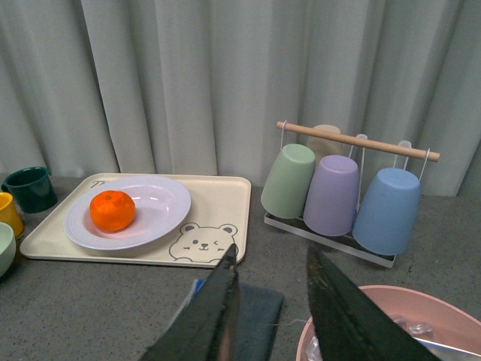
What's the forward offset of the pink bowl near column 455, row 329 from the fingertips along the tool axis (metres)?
0.10 m.
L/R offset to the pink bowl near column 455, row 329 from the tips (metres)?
Right 0.20 m.
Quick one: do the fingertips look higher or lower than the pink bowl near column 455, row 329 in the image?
Higher.
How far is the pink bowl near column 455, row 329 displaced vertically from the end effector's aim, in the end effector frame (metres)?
Down 0.20 m.
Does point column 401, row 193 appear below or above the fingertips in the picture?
Above.
